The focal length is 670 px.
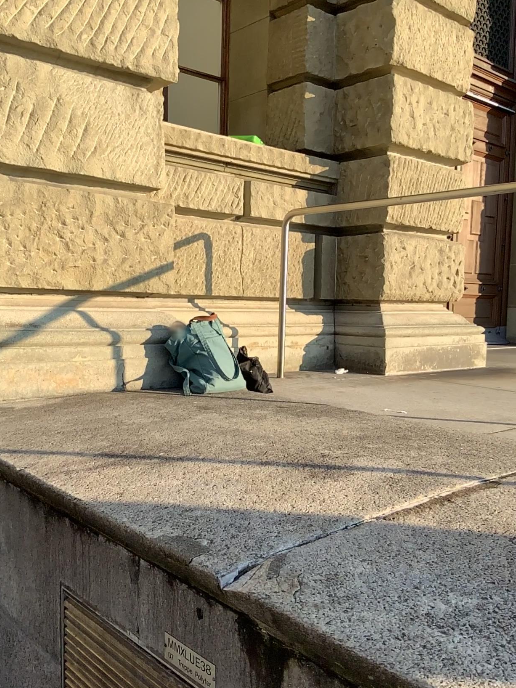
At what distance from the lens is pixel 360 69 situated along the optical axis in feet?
15.0

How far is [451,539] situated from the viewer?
4.08ft

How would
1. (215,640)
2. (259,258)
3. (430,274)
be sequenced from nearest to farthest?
(215,640) < (259,258) < (430,274)

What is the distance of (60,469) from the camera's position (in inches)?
67.2

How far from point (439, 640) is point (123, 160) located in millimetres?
2684

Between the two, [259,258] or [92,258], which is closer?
[92,258]

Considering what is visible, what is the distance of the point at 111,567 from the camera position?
64.1 inches

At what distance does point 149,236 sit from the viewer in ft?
10.7

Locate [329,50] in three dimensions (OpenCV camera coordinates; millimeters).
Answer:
(486, -2011, 4625)

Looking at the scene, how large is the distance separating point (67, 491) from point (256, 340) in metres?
2.78

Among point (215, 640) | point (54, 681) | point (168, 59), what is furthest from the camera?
point (168, 59)

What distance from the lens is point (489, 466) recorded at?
175 cm

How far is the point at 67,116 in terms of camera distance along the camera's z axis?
2929 millimetres

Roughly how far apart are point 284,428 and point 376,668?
52.1 inches

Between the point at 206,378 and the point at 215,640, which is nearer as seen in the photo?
the point at 215,640

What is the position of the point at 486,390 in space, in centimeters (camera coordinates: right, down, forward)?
(117, 24, 345)

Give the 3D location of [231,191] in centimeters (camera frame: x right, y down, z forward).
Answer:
(-17, -94, 417)

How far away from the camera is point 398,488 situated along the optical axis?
5.09ft

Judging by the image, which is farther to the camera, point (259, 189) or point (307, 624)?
point (259, 189)

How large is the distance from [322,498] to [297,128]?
3739 mm

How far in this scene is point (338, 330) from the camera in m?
4.67

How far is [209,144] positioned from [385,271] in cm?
141

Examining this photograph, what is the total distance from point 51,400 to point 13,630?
87cm
